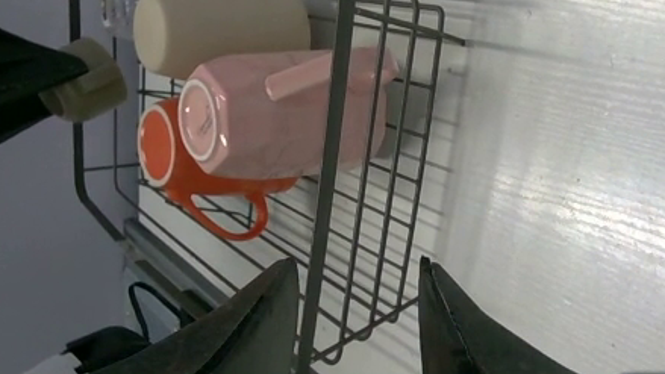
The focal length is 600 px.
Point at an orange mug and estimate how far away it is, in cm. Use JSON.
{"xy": [171, 171], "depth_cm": 40.2}
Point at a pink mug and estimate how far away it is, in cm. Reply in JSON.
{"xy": [252, 108], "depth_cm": 32.9}
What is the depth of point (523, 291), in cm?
35.5
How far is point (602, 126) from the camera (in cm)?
30.6
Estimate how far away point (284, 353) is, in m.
0.130
